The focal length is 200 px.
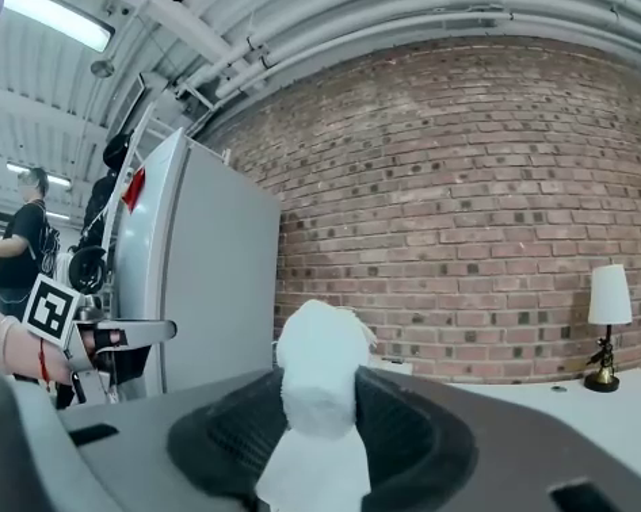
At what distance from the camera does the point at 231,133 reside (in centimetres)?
146.1

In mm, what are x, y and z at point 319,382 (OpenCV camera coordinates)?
(-1, 65, 94)

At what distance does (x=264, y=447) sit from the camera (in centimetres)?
7.4

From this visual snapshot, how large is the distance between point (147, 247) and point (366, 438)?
2.000 feet

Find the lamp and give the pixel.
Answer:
[607,301]

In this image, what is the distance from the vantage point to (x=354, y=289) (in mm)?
796

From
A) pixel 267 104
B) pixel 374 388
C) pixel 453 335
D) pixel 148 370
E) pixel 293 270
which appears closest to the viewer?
pixel 374 388

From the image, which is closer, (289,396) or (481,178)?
(289,396)

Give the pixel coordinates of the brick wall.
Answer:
[470, 184]

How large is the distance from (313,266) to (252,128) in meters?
1.16

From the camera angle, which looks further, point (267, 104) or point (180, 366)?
point (267, 104)

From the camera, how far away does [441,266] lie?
2.176 feet

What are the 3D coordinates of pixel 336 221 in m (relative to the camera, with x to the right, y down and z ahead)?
(0.070, -0.151, 0.885)

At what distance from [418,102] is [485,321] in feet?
3.23

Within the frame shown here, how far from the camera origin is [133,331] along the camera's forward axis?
0.19 m

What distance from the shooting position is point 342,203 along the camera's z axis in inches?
34.95

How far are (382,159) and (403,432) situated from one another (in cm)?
94.8

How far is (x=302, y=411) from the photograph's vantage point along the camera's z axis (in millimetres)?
94

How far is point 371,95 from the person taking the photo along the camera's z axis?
922mm
